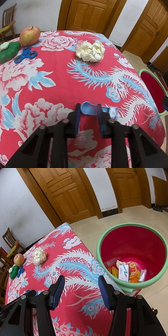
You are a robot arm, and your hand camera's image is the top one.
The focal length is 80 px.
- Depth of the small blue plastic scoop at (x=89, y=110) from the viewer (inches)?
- 4.8 in
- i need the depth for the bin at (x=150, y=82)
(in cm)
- 34.5 cm
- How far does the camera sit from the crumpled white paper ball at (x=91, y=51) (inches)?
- 6.6 in
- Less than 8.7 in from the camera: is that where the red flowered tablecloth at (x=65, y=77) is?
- Yep
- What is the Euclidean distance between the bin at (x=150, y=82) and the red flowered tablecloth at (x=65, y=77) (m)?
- 0.462 m
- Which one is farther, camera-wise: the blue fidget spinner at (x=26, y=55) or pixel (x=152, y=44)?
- Pixel (x=152, y=44)
